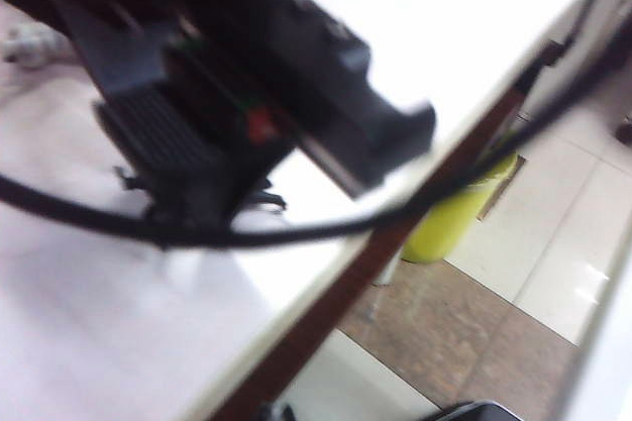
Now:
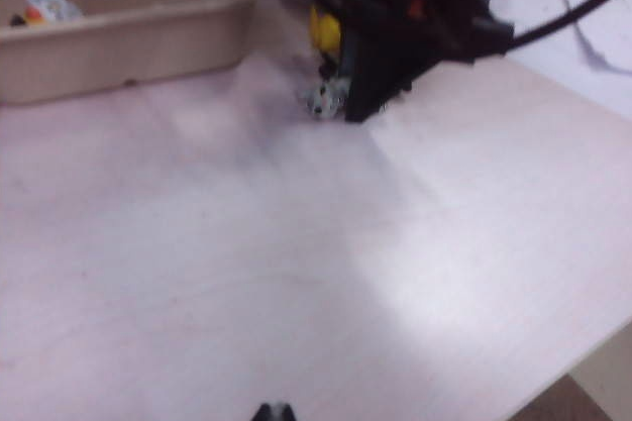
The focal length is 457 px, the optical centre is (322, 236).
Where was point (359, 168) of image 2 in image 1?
[84, 112]
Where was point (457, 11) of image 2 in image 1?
moved
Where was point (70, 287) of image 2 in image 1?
out of view
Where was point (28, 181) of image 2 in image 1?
out of view
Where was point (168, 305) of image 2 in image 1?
out of view
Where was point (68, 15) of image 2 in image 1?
out of view
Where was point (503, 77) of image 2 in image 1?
out of view
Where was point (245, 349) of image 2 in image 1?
out of view
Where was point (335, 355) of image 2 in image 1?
[58, 331]
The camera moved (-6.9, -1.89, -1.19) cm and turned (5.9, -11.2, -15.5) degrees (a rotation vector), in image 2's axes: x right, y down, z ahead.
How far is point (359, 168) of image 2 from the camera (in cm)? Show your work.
Same point in image 1: (84, 112)
Lens distortion: small
Without the rotation = (84, 112) rotated by (-5.9, 11.2, 15.5) degrees = (223, 126)
Shift in x = 223 − 359 = -136 px
Pixels from centre = 223 − 322 = -99 px
Depth = (focal length × move right − pixels from centre × move ahead) / shift = (457 × (-6.9) − (-99) × (-1.19)) / (-136) = (-3153.3 − 117.81) / (-136) = -3271.11 / (-136) = 24.1 cm
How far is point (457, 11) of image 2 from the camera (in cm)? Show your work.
Same point in image 1: it moved, so can't triangulate
Depth by eye ≈ 16.0 cm
